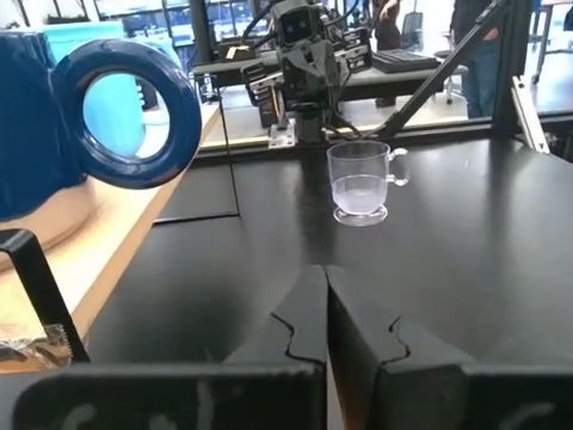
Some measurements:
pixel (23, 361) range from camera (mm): 113
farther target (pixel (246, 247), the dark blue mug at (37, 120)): pixel (246, 247)
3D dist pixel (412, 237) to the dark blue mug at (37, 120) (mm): 367
